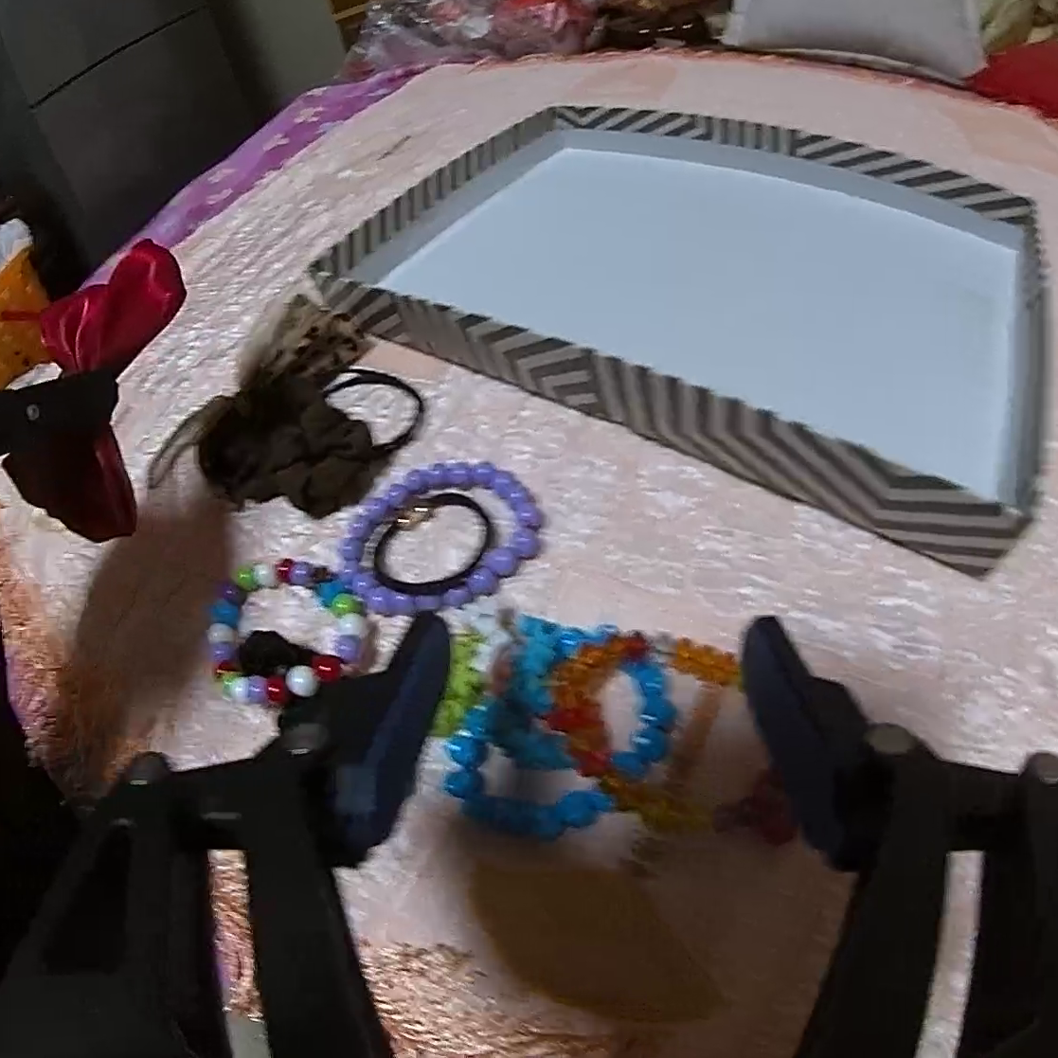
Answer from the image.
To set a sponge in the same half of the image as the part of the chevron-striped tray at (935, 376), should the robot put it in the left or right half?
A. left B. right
B
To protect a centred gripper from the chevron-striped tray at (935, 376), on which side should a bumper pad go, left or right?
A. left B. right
B
